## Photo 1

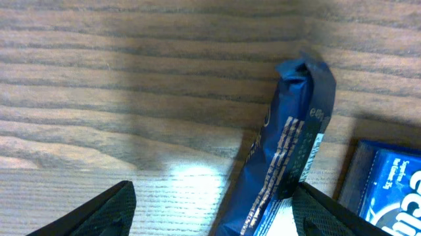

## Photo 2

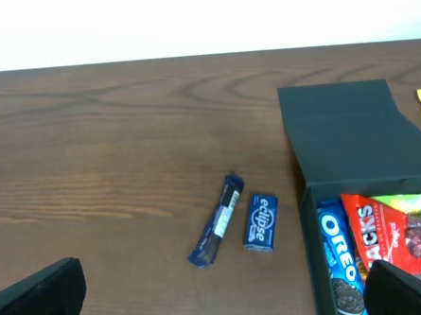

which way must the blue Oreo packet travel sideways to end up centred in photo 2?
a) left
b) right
a)
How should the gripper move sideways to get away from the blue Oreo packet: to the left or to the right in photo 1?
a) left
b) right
a)
